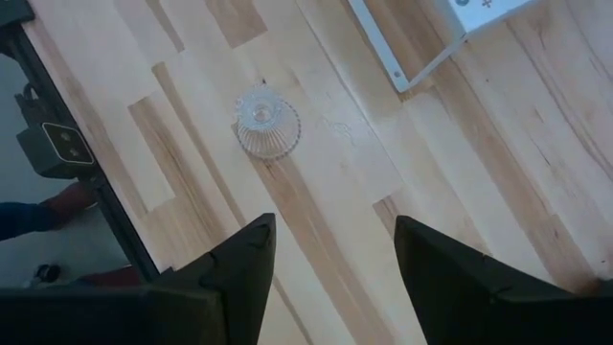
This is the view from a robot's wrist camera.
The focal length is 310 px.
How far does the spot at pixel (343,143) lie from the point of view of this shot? Looks like 34.2 centimeters.
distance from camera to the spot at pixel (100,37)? Its depth is about 34.5 centimeters.
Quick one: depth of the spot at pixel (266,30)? Roughly 35.0 centimeters.
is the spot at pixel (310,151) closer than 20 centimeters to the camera no
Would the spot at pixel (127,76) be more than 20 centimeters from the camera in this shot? yes
